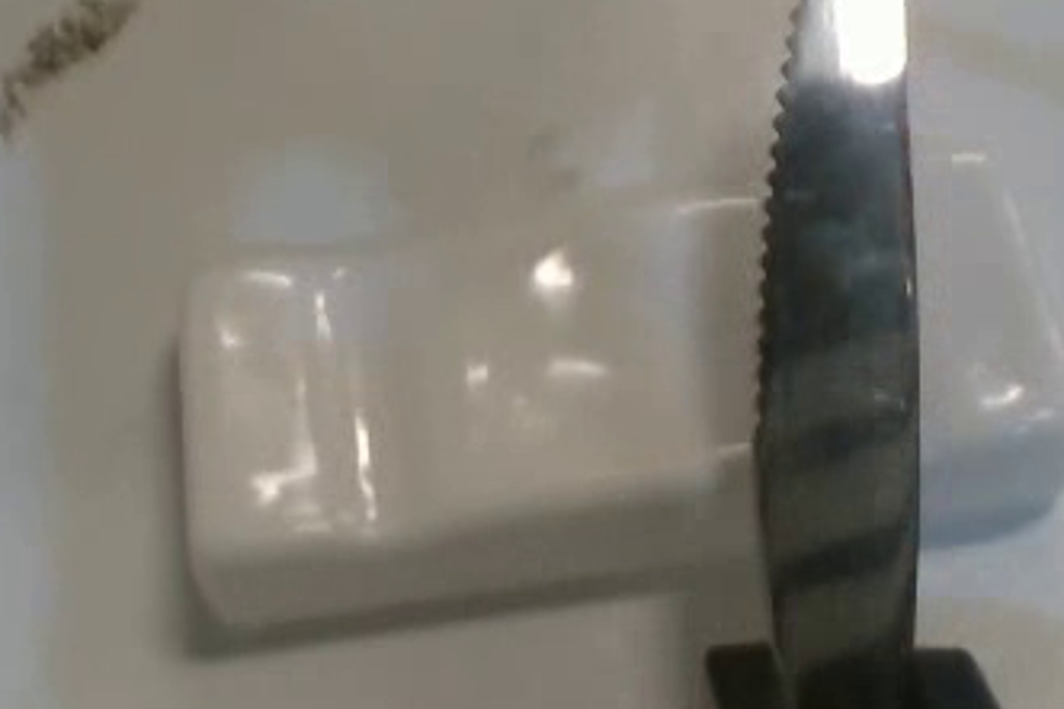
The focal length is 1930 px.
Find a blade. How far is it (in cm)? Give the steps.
Pixel: (847, 316)
Edges: (761, 284), (915, 287)
Size in pixels = √((915 - 761)² + (287 - 284)²) = 154 px
True size ≈ 1.4 cm
Distance from the camera = focal length · true size / size in pixels = 1930 · 1.4 / 154 = 17.5 cm
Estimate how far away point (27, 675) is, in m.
0.237
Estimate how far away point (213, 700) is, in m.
0.236
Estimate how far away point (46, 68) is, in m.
0.267
